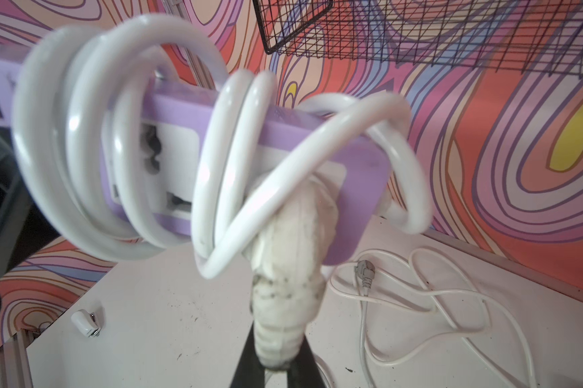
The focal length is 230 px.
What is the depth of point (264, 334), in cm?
6.3
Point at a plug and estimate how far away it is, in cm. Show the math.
Position in the image: (364, 268)
Endpoints: (360, 260), (371, 283)
Size in the image = sqrt((371 - 360)^2 + (283 - 260)^2) = 25 px
True size: about 4.7 cm
Depth = focal length * true size / size in the image = 230 * 4.7 / 25 = 43.2 cm
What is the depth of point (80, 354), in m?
0.47
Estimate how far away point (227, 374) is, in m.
0.39
